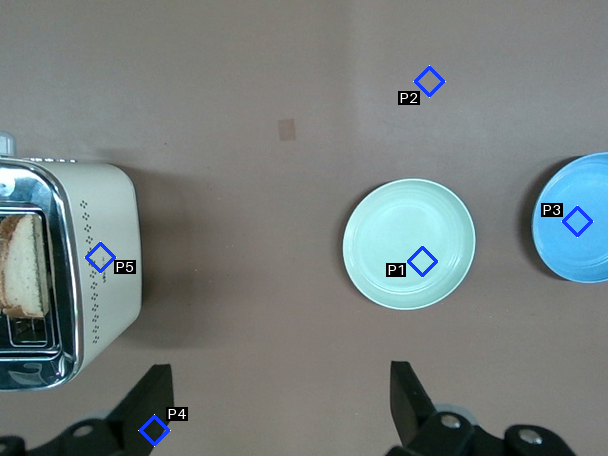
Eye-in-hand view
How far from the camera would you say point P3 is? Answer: around 56.0 centimeters
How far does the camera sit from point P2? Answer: around 52.7 centimeters
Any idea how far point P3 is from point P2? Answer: around 31.3 centimeters
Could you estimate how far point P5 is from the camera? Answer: around 42.3 centimeters
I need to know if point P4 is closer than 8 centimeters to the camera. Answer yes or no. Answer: no
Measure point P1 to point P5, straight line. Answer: around 43.9 centimeters
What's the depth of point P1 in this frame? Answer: around 56.2 centimeters
